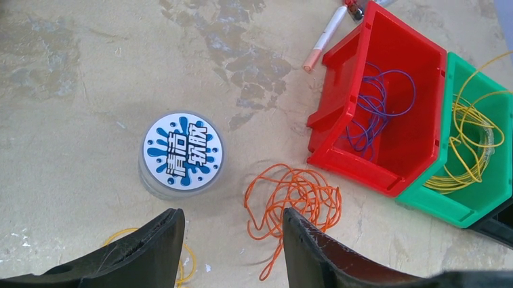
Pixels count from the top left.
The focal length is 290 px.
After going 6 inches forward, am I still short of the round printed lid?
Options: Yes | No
No
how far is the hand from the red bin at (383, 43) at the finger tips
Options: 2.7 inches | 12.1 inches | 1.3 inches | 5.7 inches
12.1 inches
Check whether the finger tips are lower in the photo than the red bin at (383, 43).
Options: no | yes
yes
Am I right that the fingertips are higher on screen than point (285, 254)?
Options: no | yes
yes
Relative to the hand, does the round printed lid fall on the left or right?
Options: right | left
left
